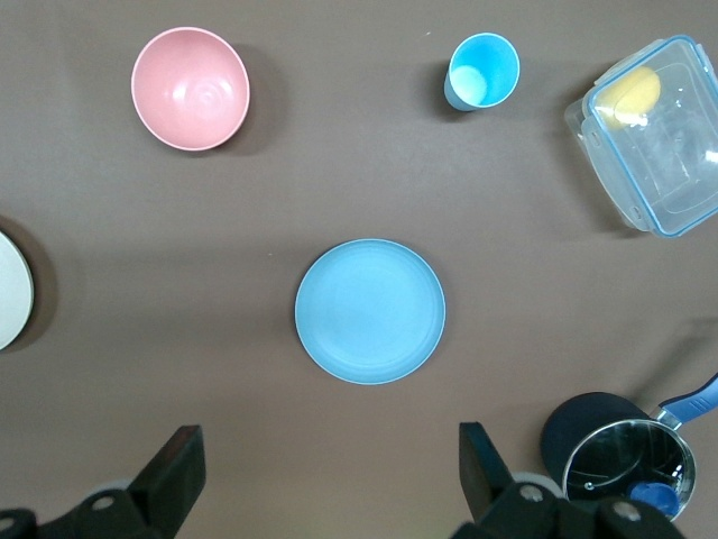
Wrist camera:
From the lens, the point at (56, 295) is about 59.4 centimeters away.
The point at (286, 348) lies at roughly 61.0 centimeters from the camera.
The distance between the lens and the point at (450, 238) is 58.4 centimeters.
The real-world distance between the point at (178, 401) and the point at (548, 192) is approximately 59.1 centimeters.
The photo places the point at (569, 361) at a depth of 61.5 centimeters.
